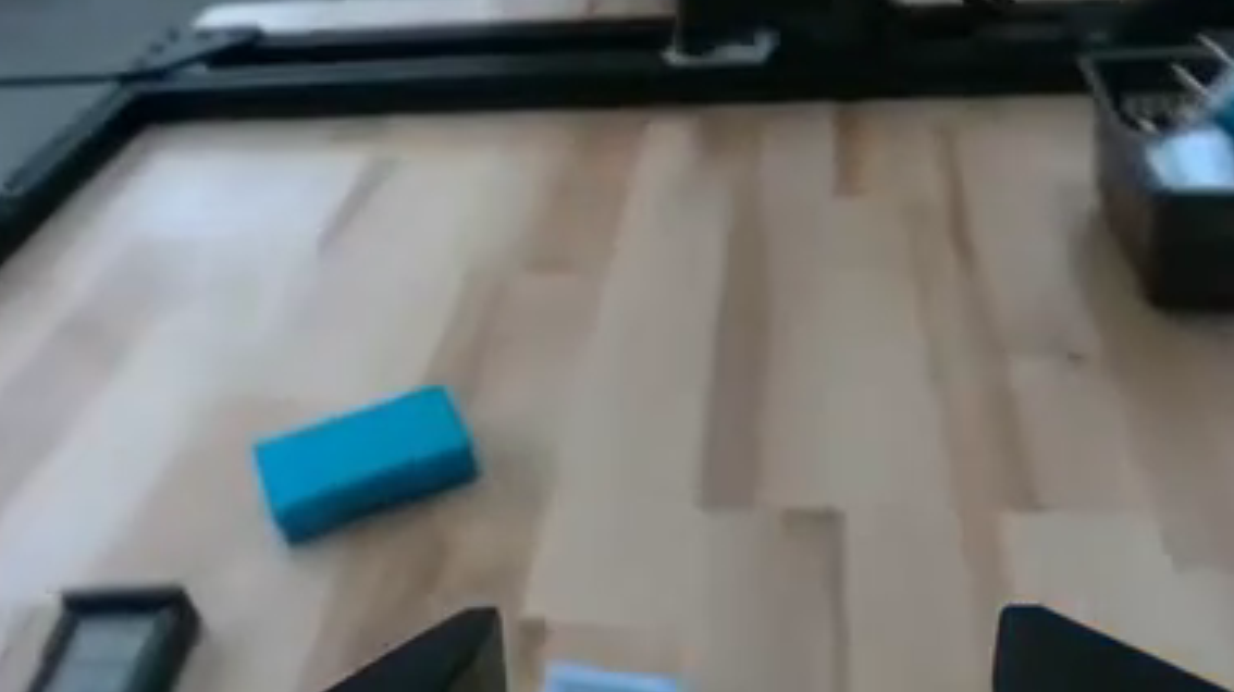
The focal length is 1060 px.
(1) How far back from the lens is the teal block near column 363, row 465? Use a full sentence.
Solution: The depth at the teal block near column 363, row 465 is 12.4in.
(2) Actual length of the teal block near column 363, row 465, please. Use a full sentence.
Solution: The true length of the teal block near column 363, row 465, not its pixel size, is 2.4in.
